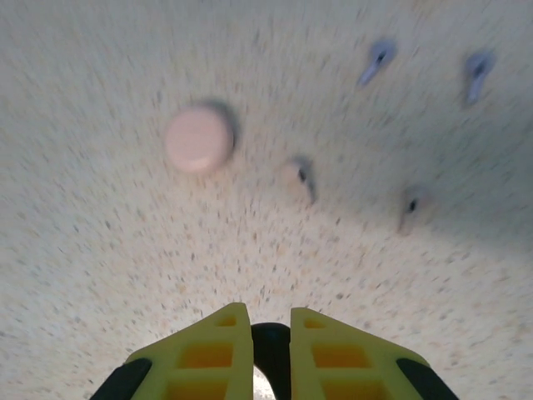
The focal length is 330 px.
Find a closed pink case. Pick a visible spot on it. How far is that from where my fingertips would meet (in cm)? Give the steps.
Where the fingertips would meet: pixel (272, 324), depth ≈ 9.3 cm
Closed pink case: pixel (198, 138), depth ≈ 21.9 cm
Ahead = object depth - fingertip depth = 21.9 - 9.3 = 12.6 cm
Right of the fingertips ≈ -4.8 cm
Down from the fingertips ≈ -7.8 cm
Distance = sqrt(ahead^2 + right^2 + down^2) = sqrt(12.6^2 + (-4.8)^2 + (-7.8)^2) = 15.6 cm
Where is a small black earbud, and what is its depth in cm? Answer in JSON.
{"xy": [271, 350], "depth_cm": 8.9}
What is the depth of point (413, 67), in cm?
21.7
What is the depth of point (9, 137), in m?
0.273
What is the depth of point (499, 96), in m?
0.205
